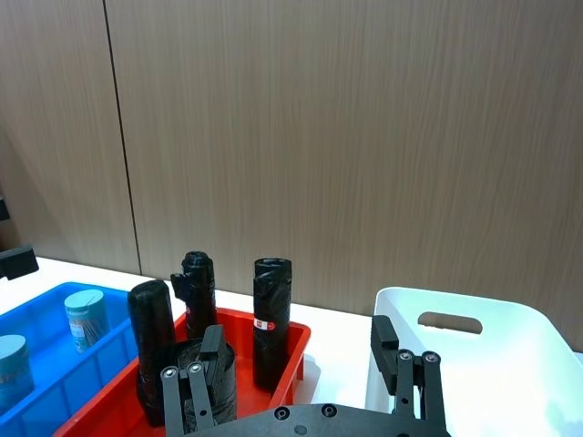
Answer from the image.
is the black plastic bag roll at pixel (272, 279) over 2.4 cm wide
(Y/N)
Y
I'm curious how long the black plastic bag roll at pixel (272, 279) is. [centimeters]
~17 cm
